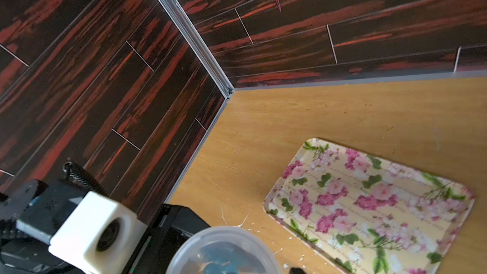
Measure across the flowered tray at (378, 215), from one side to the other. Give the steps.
Actual size ~ 21.2 cm
Edge pixels: (334, 263), (395, 163)
Size in pixels = sqrt((395 - 334)**2 + (263 - 163)**2) = 117 px
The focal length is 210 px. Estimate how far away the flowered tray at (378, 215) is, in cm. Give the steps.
Depth = focal length * actual size / size in pixels = 210 * 21.2 / 117 = 38.1 cm
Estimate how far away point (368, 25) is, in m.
0.452
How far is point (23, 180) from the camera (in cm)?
53.1
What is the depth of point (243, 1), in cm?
56.1
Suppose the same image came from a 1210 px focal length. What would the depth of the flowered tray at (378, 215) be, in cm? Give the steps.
Depth = focal length * actual size / size in pixels = 1210 * 21.2 / 117 = 219.2 cm
